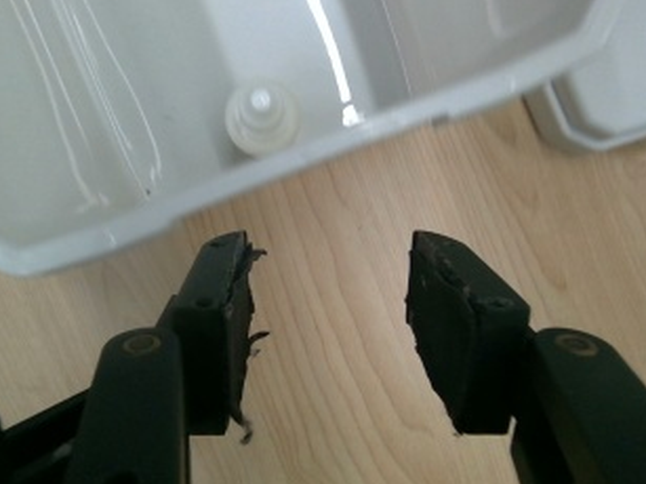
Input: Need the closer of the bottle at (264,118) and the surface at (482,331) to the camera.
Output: Going with the surface at (482,331).
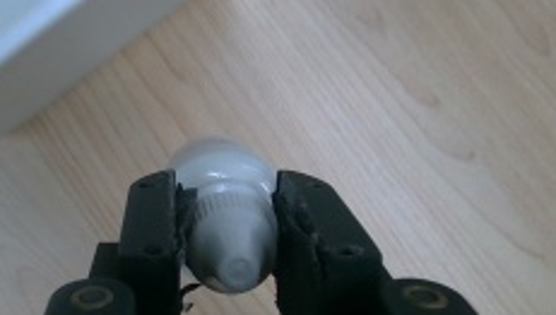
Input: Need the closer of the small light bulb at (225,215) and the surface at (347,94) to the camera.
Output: Going with the small light bulb at (225,215).
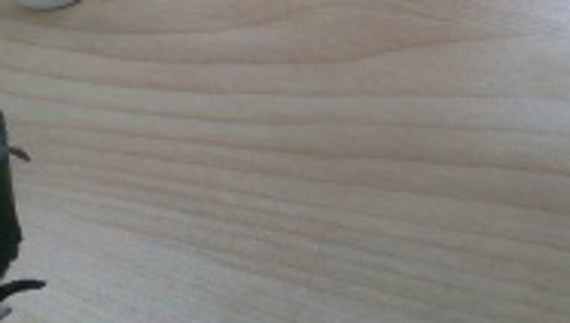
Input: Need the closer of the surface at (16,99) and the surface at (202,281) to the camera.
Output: Going with the surface at (202,281).
